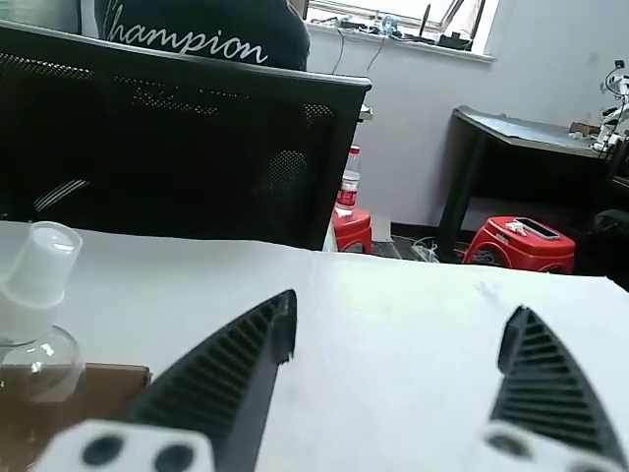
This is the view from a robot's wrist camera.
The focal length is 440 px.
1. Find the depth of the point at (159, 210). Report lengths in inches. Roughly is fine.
Estimated at 22 inches.
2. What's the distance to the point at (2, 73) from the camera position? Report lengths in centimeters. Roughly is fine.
Roughly 44 centimeters from the viewpoint.
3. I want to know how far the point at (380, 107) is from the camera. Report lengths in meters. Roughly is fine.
Roughly 2.07 meters from the viewpoint.
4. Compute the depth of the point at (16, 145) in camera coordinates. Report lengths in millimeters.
Somewhere near 505 millimeters.
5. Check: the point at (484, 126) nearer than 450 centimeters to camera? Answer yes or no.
Yes.
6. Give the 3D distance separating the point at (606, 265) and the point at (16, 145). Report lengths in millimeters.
Roughly 1754 millimeters in a straight line.
